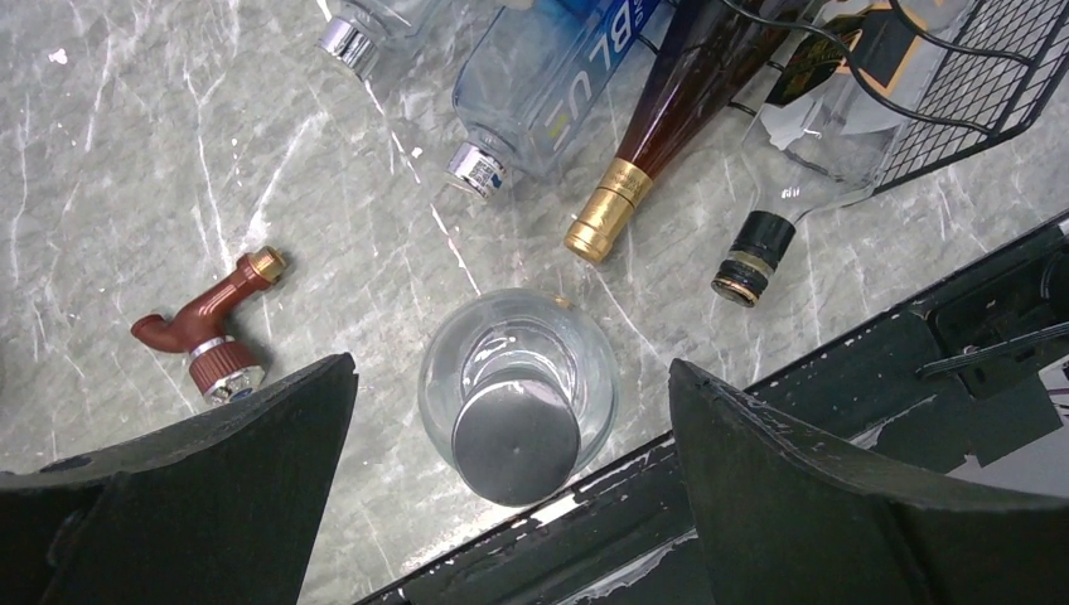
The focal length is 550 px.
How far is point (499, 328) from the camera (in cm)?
22.4
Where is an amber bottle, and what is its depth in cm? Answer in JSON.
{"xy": [717, 47], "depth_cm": 32.6}
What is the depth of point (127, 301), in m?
0.37
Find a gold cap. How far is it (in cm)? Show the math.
Position in the image: (625, 183)
Edges: (580, 255), (636, 166)
Span in pixels = sqrt((636 - 580)^2 + (255 - 166)^2) = 105 px
Physical span ≈ 6.4 cm
Depth = focal length * physical span / span in pixels = 550 * 6.4 / 105 = 33.5 cm
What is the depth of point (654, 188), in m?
0.38
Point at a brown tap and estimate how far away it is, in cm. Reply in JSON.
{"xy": [225, 366], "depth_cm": 33.9}
